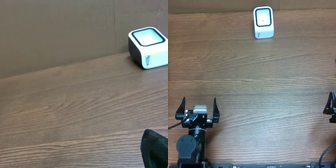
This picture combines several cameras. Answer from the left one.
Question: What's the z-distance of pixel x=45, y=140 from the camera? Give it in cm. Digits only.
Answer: 30.4

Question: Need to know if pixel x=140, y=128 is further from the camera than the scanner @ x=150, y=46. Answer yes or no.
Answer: No

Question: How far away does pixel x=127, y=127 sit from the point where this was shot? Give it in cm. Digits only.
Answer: 30.8

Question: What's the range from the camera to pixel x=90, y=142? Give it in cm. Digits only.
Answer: 28.8

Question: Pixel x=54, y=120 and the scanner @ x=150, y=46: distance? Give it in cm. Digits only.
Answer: 33.6

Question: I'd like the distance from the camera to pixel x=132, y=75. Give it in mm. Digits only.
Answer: 464

